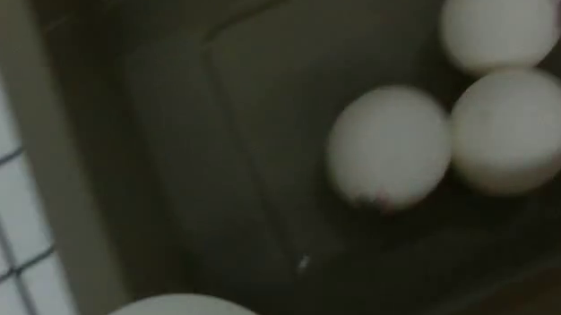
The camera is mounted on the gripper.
### I'm trying to figure out if the spot at [366, 22] or the spot at [496, 173] is closer to the camera. Which? Use a full sentence.
In this photo, of the spot at [366, 22] and the spot at [496, 173], the one closer to the camera is the spot at [496, 173].

### Checking: how far is the spot at [182, 224] from my camera right now? Use millimetres. A rough figure will do. Tell me briefly.
The spot at [182, 224] sits 296 mm from the camera.

### Say the depth of the spot at [552, 257]. Use millimetres. A rough figure will do. Tell me briefly.
The spot at [552, 257] is at a depth of 299 mm.

### Let me know the depth of the spot at [517, 259]. Use millimetres. A rough figure will do. Tell me briefly.
The depth of the spot at [517, 259] is 297 mm.

### How much is the distance from the spot at [496, 173] to the spot at [552, 257]? Use millimetres. A rough figure will do. Use a full sentence.
The vector from the spot at [496, 173] to the spot at [552, 257] has a length of 43 mm.

### What's the range from the camera to the spot at [258, 295]? Use millimetres. A rough figure will do. Use a full sentence.
Judging by eye, the spot at [258, 295] is 289 mm from the camera.

### What's the depth of the spot at [370, 97] in this frame? Use millimetres. A rough figure will do. Use a full sentence.
The z-distance from the camera to the spot at [370, 97] is 290 mm.

